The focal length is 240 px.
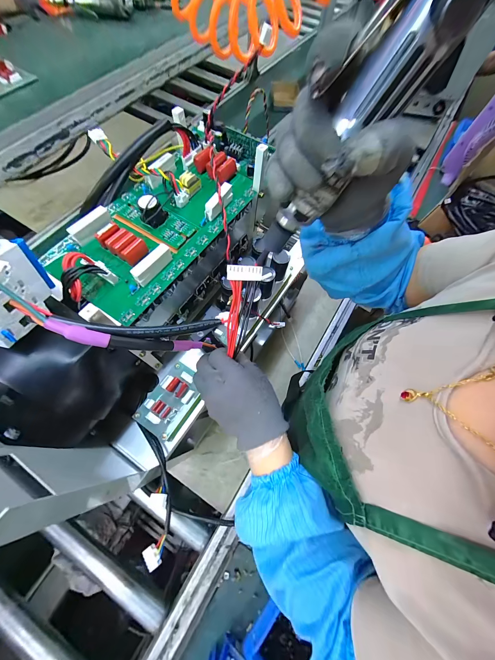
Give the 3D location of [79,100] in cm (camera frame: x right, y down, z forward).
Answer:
(-31.6, -43.1, 45.1)

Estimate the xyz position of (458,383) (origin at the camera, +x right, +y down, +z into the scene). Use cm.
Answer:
(15.2, 3.9, 17.3)

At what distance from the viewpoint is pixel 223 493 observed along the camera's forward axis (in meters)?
0.55

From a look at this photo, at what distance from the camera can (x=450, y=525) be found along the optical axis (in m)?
0.15

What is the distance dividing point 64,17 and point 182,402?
942mm

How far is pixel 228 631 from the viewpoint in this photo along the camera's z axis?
1.462 ft

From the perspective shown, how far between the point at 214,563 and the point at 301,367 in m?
0.47

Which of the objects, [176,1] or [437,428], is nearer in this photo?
[437,428]

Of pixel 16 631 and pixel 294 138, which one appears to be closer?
pixel 294 138

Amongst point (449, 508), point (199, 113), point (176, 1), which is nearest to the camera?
point (449, 508)

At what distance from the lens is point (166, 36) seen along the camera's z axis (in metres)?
0.51

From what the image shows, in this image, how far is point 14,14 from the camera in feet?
3.41

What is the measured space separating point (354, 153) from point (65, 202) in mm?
1122

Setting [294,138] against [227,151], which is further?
[227,151]

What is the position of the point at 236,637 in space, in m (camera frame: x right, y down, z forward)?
(-0.020, 0.567, 0.443)

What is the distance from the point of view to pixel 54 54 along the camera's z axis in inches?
18.57

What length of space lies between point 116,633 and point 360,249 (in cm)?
116.2

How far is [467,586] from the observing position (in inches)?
5.25

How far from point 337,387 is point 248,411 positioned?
101 mm

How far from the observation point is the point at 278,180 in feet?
0.55

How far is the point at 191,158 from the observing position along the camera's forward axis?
12.83 inches

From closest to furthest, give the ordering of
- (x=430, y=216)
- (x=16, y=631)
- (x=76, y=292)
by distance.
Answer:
(x=76, y=292), (x=16, y=631), (x=430, y=216)

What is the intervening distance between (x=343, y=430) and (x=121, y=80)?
0.74m
